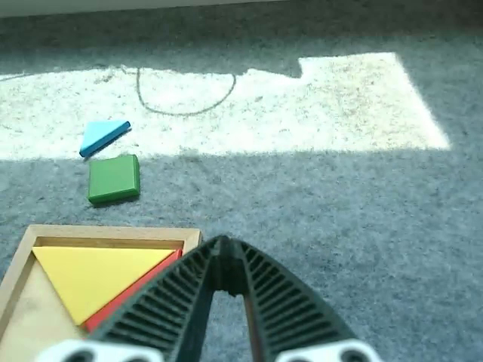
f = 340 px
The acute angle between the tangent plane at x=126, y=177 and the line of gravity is 90°.
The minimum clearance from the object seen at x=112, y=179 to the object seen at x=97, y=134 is 15 mm.
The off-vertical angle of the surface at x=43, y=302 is 89°.
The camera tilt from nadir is 36°.
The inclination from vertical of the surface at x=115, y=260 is 88°.
